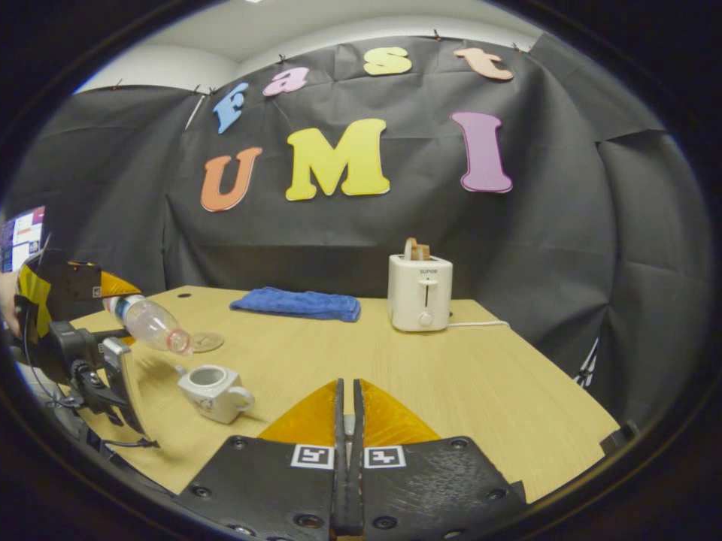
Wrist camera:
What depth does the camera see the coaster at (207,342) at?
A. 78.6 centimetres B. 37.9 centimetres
B
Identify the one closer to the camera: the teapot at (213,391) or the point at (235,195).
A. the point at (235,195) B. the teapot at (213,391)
B
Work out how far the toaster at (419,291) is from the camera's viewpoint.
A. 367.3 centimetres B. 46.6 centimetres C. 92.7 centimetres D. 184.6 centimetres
B
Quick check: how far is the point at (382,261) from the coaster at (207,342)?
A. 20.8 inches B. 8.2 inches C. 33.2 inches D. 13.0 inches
A
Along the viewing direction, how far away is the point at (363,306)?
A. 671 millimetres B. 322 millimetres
A
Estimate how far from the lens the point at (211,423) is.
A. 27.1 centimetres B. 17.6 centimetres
B
